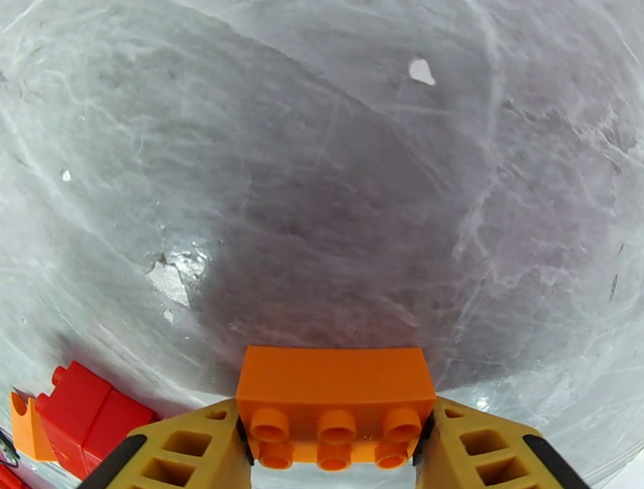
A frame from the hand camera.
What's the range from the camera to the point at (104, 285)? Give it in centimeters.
The camera is 7.9 cm from the point at (104, 285).

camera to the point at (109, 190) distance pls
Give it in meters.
0.067 m, roughly.

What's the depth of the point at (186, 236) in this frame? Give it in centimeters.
About 7.3 cm.

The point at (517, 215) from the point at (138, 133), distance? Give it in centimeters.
I get 8.9 cm.

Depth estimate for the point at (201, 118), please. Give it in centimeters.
Depth: 6.2 cm.

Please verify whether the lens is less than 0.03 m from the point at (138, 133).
no

